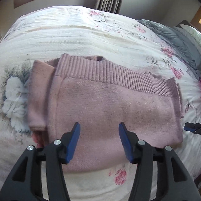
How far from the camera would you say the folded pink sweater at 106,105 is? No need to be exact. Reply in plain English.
Somewhere near 0.20 meters.
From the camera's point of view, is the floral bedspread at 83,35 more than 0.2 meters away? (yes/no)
yes
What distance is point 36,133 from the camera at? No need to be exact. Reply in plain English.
I'd say 0.15 meters.
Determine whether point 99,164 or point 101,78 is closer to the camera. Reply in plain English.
Pretty sure it's point 99,164.
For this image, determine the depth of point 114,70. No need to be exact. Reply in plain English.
Estimated at 0.24 meters.
